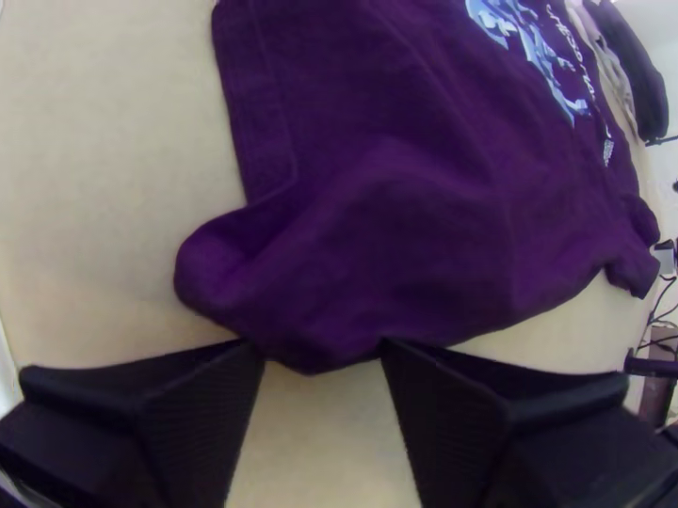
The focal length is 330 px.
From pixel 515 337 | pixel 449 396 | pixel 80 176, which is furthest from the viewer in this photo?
pixel 515 337

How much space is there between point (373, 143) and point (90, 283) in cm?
13.4

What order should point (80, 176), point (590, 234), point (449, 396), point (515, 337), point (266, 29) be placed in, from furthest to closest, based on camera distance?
1. point (590, 234)
2. point (515, 337)
3. point (266, 29)
4. point (80, 176)
5. point (449, 396)

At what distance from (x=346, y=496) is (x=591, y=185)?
340 mm

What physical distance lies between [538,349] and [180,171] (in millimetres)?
258

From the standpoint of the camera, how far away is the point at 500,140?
18.2 centimetres

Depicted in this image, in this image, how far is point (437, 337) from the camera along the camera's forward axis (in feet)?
0.484

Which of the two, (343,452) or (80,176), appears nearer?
(80,176)

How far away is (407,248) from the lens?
134 mm

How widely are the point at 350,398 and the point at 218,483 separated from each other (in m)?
0.083

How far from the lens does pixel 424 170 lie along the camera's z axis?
0.140 meters

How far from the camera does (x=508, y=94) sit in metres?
0.194

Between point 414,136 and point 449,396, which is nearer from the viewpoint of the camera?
point 449,396

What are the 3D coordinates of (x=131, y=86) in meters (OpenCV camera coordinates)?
(-0.091, -0.076, 0.108)

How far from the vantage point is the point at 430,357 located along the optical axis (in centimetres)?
7.6

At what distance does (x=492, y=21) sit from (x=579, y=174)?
0.161 metres

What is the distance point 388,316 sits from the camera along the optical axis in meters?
0.133

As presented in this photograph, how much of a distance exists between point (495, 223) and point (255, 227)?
11.7cm

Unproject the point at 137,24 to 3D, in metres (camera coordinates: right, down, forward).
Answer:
(-0.098, -0.116, 0.108)

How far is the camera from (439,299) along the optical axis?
0.463 feet

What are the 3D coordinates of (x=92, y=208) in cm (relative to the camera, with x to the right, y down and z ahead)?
(-9.7, -1.9, 10.0)

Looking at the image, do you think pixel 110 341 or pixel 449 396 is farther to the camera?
pixel 110 341

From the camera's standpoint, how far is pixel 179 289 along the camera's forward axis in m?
0.112
